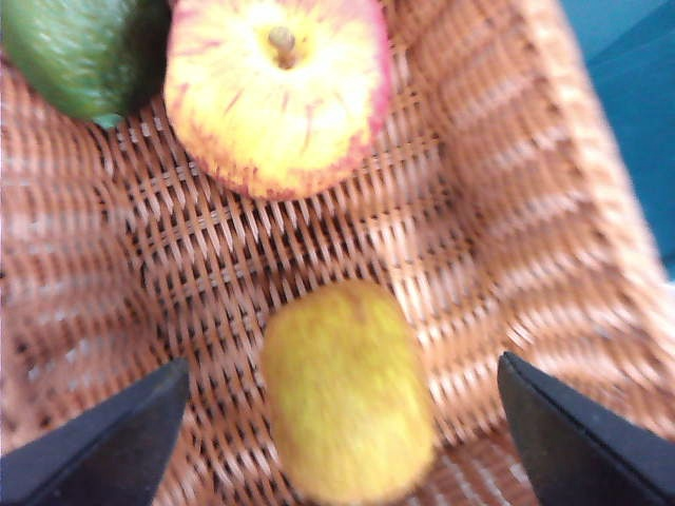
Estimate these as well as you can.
**How far away is the golden oval fruit at x=347, y=391 from the hand's fingertips, in m? Just the number.**
0.017

**Is the green fruit at x=79, y=54 on the left or right of the gripper as seen in the photo?**
left

**How far left/right, up/down and in/out from the fingertips is the red-yellow apple at x=276, y=89, in m?**
0.019 to the left; 0.067 up; 0.030 forward

**Let me know the depth of the green fruit at x=79, y=54. [m] Just the number.**
0.148

